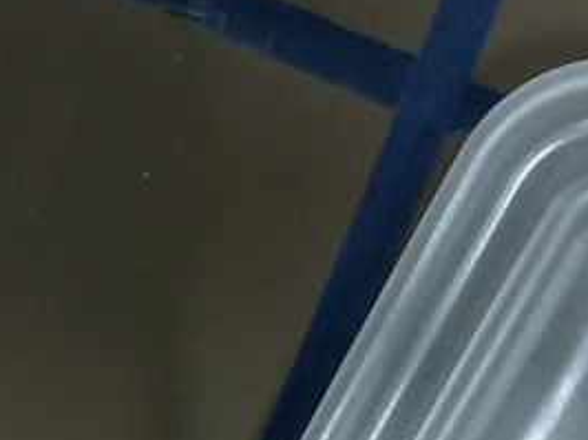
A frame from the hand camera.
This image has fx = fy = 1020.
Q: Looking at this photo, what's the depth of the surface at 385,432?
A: 18 centimetres.
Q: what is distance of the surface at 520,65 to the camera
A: 17 centimetres.
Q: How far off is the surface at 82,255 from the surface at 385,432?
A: 7 centimetres.
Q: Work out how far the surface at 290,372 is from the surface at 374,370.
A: 2 centimetres.
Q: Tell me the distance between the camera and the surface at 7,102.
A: 20 centimetres.
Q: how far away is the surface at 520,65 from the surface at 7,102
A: 10 centimetres.
